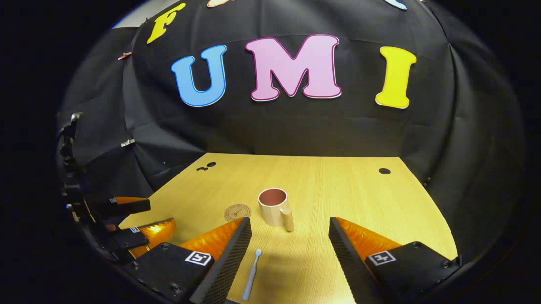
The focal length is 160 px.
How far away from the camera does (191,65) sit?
1.949 feet

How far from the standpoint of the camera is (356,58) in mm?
435

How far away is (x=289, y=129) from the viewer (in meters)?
0.684

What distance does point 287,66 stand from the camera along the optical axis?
1.721 ft

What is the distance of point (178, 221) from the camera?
41.3 centimetres

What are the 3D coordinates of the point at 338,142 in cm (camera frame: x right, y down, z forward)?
(29.8, -4.7, 65.6)

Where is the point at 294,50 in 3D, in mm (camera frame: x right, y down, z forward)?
(77, -429, 481)

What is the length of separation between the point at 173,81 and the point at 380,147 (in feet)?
3.612

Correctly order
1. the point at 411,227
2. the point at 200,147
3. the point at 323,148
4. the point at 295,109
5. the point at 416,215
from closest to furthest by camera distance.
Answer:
1. the point at 411,227
2. the point at 416,215
3. the point at 295,109
4. the point at 323,148
5. the point at 200,147

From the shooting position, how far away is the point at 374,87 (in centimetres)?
47.3

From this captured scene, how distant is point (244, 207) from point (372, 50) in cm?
78.1

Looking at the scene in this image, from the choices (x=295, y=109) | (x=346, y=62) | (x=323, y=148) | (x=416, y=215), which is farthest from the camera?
(x=323, y=148)

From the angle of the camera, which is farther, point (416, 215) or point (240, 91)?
point (240, 91)

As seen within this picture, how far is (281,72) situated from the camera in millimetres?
545

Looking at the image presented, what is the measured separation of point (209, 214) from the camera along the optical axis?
44.9 centimetres

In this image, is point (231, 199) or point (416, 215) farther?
point (231, 199)

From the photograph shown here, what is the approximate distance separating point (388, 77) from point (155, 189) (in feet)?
4.847

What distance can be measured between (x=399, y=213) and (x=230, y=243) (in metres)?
0.464

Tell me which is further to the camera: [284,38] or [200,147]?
[200,147]

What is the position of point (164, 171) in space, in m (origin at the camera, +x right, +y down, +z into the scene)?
(-0.727, 0.146, 0.909)

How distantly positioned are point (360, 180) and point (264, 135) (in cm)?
46.6

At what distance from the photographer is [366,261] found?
58mm

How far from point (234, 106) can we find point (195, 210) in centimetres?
50.8
